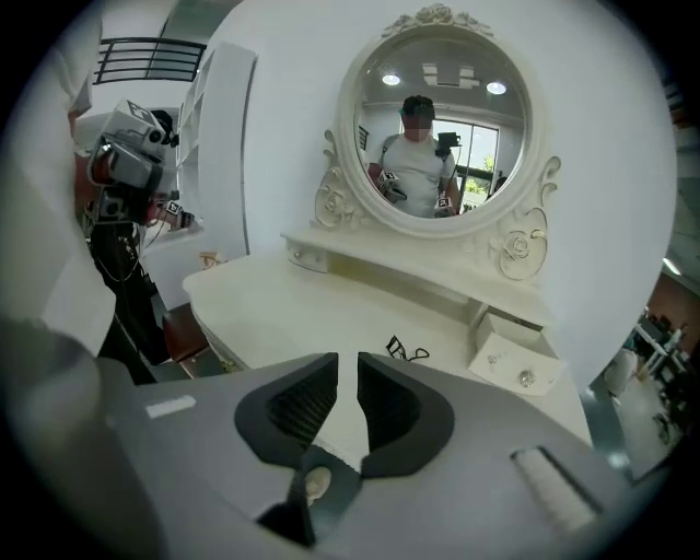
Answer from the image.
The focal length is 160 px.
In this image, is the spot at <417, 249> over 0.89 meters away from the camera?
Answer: nope
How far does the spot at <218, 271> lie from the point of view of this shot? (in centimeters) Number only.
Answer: 40.3
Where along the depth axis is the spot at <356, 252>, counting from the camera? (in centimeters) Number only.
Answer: 39.2
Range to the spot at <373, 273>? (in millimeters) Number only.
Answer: 480
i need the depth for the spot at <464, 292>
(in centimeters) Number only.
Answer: 28.0
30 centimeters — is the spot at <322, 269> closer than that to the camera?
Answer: nope
